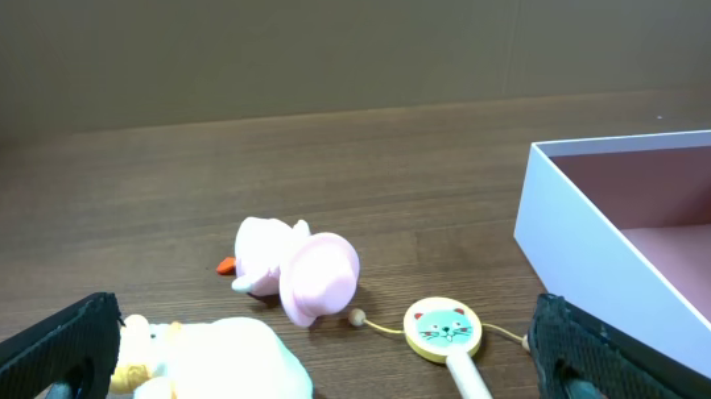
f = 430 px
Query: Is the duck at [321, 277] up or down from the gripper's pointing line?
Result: down
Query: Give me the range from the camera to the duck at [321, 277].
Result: 27.6cm
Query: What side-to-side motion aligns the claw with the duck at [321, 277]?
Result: 0.4cm to the left
